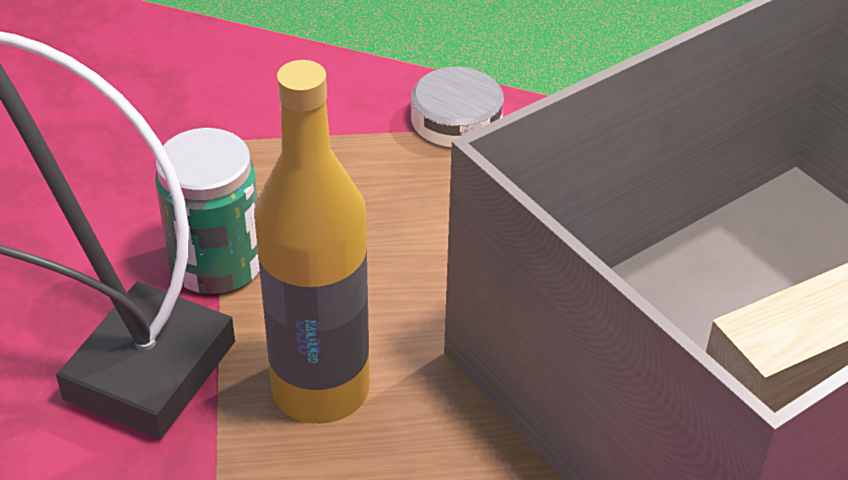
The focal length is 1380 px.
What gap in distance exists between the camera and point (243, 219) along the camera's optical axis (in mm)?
1086

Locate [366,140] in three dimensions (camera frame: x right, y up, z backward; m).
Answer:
(-0.053, 0.092, -1.274)

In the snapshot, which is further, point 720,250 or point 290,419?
point 720,250

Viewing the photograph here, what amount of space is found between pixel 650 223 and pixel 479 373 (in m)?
0.212

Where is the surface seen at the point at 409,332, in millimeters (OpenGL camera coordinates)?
(-12, -74, -1105)

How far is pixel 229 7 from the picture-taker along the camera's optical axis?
2.766 m

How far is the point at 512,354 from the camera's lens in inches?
39.08

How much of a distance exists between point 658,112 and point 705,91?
51 mm

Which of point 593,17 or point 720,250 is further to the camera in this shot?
point 593,17

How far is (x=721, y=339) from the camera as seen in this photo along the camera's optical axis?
39.99 inches

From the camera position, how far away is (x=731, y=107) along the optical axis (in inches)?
44.06

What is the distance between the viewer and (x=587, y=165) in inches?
40.98

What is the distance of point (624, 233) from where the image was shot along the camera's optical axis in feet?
3.723

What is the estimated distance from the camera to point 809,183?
4.051 ft

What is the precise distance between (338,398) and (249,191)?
18.0cm

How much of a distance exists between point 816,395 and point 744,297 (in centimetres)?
35.6

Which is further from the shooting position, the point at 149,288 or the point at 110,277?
the point at 149,288
